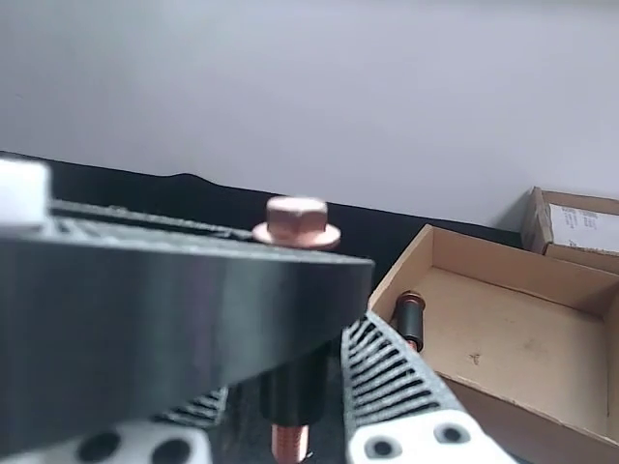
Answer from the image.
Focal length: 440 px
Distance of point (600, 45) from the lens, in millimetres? Its depth is about 369 mm.
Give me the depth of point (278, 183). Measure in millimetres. 541 mm or so.
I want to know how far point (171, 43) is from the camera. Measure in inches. I'd say 19.7 in.
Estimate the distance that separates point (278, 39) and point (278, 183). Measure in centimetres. Looks like 16.4 cm.
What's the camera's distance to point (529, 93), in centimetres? Maybe 40.4 cm.
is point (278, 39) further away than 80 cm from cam no
